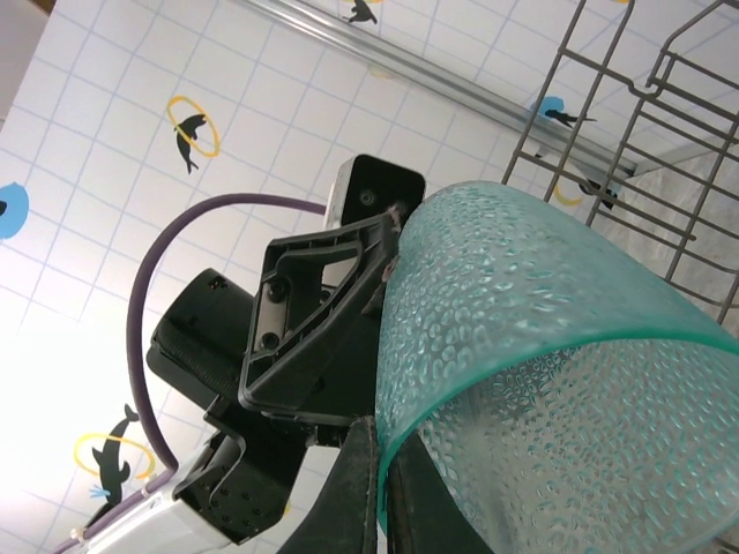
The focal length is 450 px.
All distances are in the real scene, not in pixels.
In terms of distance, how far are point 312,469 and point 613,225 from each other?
2.017ft

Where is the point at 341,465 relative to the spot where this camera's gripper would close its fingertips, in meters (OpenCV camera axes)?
(-0.007, -0.005, -0.024)

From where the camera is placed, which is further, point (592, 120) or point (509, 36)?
point (592, 120)

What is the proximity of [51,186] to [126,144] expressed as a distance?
0.465 feet

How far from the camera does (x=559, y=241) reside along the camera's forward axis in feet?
0.297

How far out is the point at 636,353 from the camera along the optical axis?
0.121 m

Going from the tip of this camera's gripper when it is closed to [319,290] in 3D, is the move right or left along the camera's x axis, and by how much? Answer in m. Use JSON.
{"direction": "left", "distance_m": 0.024}

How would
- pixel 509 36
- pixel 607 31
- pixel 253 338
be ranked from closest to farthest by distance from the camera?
pixel 253 338 < pixel 607 31 < pixel 509 36

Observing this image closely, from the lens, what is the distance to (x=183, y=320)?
0.809 feet

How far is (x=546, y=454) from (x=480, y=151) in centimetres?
69.0

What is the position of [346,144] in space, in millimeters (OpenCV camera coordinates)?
(-44, -219, 745)

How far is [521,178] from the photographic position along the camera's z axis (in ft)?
2.475

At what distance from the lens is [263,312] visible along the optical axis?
172mm

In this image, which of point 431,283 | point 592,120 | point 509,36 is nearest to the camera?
point 431,283

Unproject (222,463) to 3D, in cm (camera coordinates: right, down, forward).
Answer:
(-9.2, 11.3, 27.3)

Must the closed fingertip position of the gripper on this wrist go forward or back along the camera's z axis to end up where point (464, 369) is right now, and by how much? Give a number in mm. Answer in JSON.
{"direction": "back", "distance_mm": 25}

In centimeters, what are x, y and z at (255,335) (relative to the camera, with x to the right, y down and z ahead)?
(-4.4, 2.2, 17.0)

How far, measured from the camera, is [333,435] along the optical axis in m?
0.244

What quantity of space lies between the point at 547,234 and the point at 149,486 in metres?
0.359

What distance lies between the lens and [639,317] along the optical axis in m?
0.068

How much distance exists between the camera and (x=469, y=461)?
122 mm

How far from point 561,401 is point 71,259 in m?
0.830

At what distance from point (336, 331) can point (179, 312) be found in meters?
0.142

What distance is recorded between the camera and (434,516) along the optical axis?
0.194 feet

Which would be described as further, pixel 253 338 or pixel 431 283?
pixel 253 338

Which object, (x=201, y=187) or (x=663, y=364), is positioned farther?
(x=201, y=187)

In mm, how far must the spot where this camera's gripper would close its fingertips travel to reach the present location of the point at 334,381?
88
